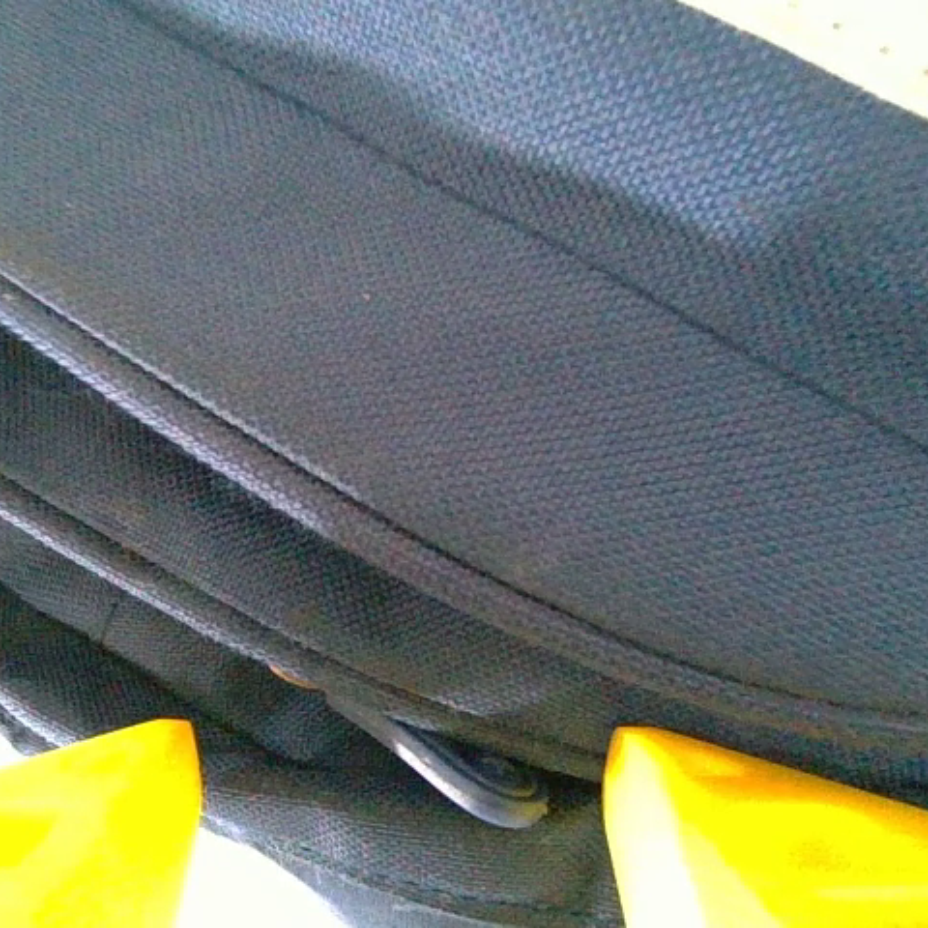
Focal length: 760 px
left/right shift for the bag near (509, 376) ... right by 11 millimeters
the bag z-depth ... 81 millimeters
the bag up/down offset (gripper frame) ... up by 47 millimeters
